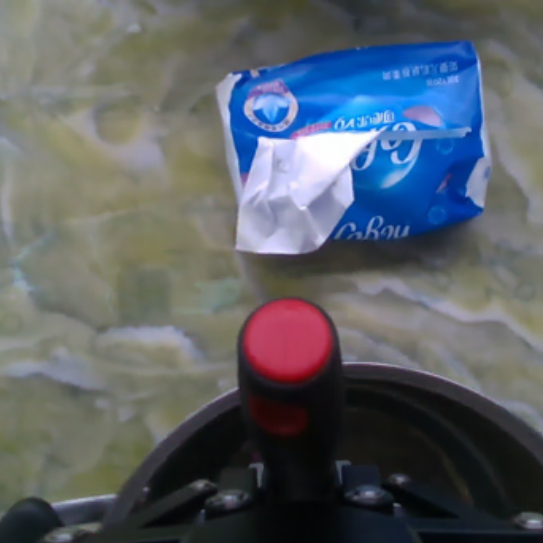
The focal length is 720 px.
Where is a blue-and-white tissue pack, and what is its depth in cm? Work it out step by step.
Pixel: (358, 148)
Opposite edges: (229, 164), (485, 130)
Apparent span = sqrt((485 - 229)**2 + (164 - 130)**2) = 258 px
True span ~ 14.2 cm
Depth = focal length * true span / apparent span = 720 * 14.2 / 258 = 39.6 cm
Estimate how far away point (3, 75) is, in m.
0.428
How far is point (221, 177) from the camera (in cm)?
43.3
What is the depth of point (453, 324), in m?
0.438
